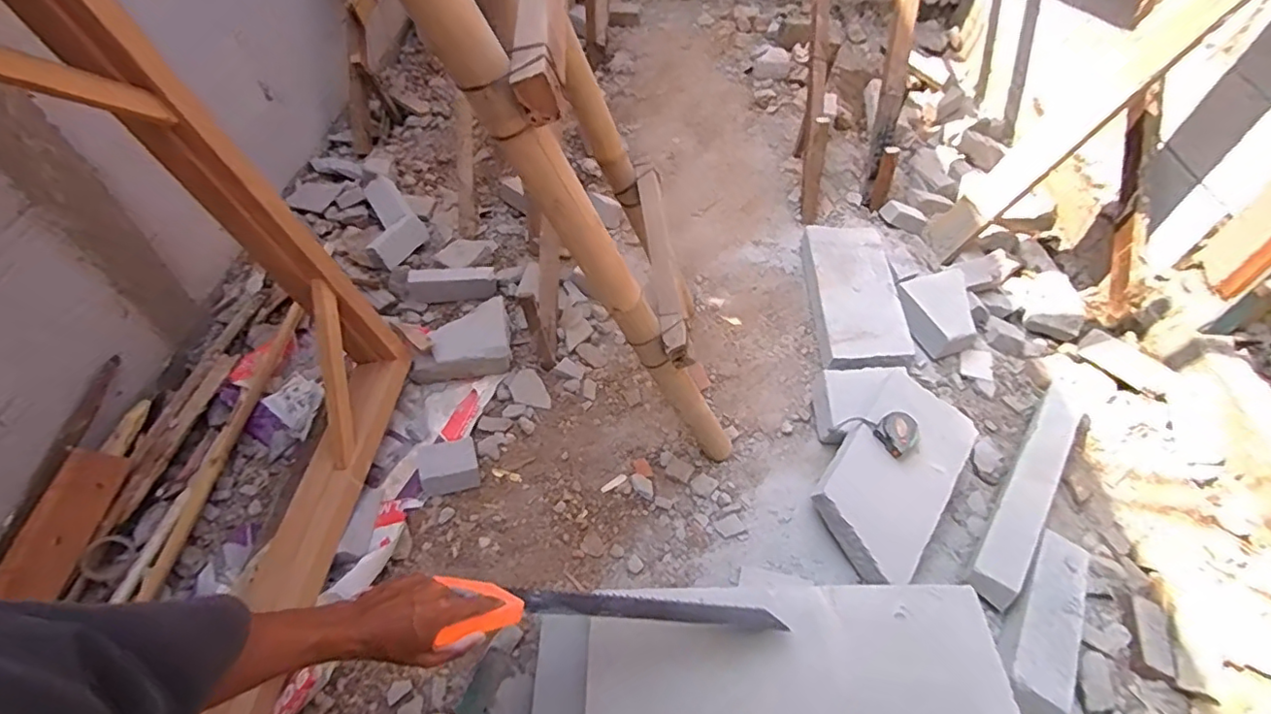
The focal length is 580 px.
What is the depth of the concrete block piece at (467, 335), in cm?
135.5
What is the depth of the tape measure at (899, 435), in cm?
110.7
